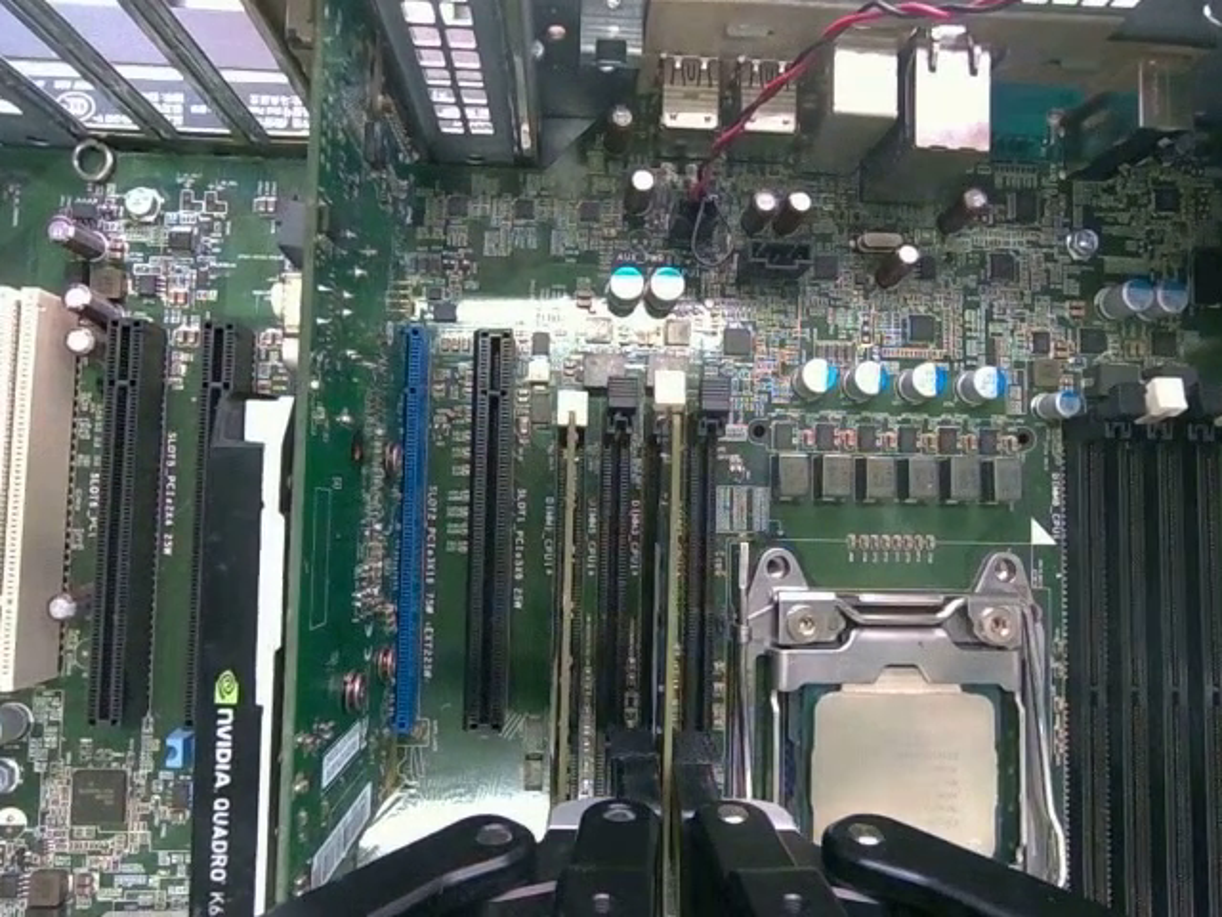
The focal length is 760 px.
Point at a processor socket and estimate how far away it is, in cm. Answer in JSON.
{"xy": [900, 746], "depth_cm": 17.2}
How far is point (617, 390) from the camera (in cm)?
16.2
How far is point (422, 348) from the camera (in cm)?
17.2
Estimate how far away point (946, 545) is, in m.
0.182
